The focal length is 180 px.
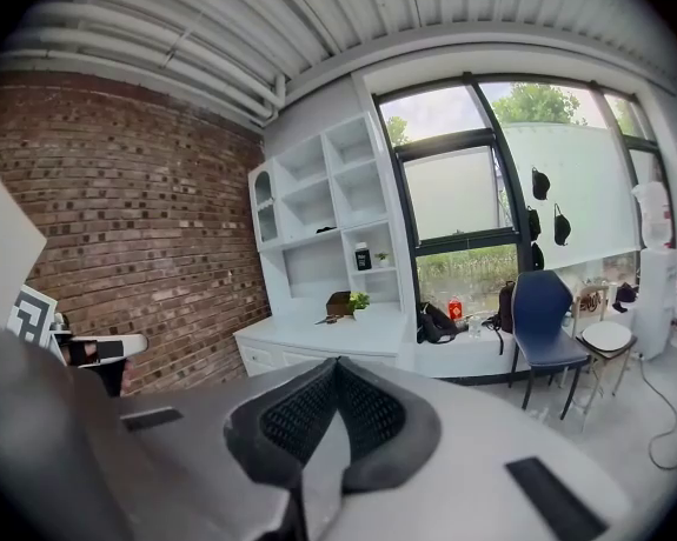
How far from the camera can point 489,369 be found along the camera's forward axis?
0.936 meters

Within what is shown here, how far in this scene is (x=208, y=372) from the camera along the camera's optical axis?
88.9cm

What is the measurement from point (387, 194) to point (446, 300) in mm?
1078

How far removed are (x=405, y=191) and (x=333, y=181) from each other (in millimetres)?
693

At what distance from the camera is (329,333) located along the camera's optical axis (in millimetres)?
823

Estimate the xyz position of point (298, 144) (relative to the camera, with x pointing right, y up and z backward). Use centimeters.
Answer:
(-26.0, 81.3, -98.6)

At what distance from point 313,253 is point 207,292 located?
81.2 cm

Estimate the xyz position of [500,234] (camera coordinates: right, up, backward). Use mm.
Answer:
(1221, 269, -1041)

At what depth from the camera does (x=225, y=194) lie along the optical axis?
1.151 metres

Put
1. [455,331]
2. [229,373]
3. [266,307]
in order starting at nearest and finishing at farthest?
[229,373] < [455,331] < [266,307]

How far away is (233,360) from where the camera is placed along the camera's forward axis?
3.499 feet

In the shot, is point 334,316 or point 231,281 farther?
point 231,281

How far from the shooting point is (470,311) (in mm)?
1280

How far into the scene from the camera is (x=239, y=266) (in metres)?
1.235

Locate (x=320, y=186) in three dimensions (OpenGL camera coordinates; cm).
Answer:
(-11.1, 52.5, -104.4)

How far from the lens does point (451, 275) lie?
4.343 feet

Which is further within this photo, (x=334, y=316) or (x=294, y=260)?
(x=294, y=260)

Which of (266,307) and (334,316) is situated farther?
(266,307)

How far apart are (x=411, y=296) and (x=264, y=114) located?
6.242ft

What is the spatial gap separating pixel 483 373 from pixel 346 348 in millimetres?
1141

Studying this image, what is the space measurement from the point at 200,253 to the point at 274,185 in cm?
66.2

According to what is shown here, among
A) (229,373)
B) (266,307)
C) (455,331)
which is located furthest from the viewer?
(266,307)

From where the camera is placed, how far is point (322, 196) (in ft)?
4.032
